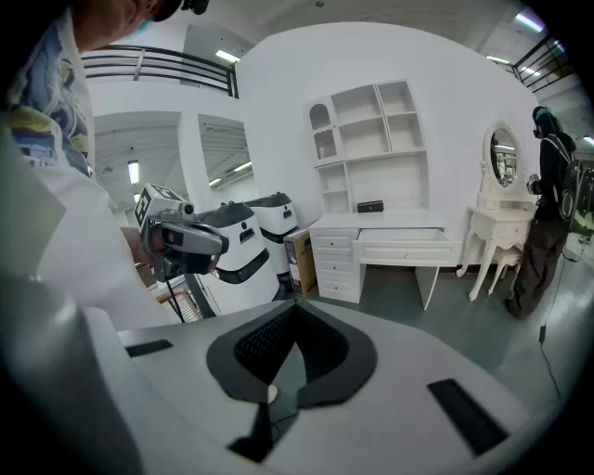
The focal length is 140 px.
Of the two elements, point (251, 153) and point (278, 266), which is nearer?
point (278, 266)

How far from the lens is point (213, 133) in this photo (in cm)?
202.0

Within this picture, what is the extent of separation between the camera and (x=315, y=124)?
3.630 ft

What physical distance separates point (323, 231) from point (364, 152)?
2.950 ft

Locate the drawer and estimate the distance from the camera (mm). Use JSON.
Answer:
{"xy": [408, 244], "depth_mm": 596}

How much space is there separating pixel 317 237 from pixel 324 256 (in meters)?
0.169

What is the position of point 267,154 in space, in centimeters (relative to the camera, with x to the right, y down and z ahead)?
(-41.5, -110.6, 175.1)

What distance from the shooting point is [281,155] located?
5.409 feet

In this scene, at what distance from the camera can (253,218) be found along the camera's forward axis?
104.9 cm

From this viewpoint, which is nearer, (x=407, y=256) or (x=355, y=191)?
(x=407, y=256)

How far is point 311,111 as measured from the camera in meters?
1.064

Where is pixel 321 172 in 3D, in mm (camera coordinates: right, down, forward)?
(235, -626, 1316)

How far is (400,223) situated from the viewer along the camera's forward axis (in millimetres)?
811

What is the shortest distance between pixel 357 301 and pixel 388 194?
106.5 centimetres

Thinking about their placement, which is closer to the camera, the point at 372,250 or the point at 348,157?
the point at 372,250

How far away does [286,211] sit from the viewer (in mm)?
1480

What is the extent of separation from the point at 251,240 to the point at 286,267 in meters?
0.595

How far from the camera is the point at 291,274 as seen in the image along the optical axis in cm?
136.2
